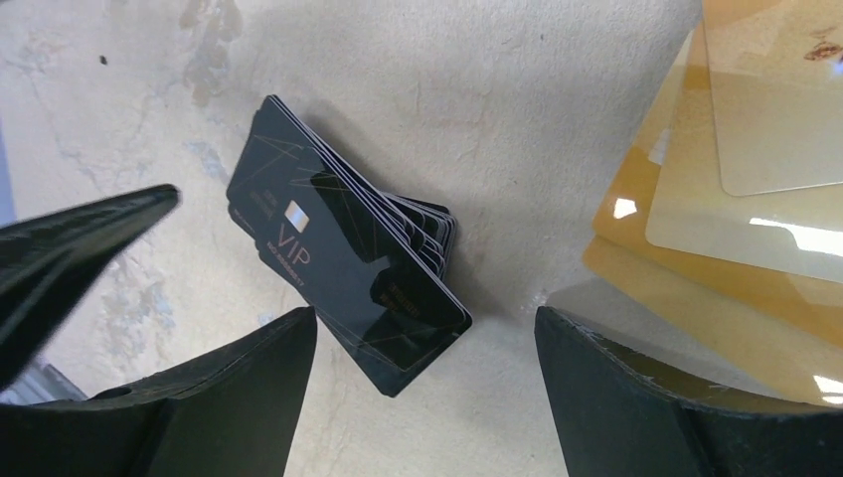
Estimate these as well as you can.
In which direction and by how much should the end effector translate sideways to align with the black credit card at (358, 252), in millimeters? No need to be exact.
24 mm to the left
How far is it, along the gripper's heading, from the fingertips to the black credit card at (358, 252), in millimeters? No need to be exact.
25 mm
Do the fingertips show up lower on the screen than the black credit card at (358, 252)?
yes
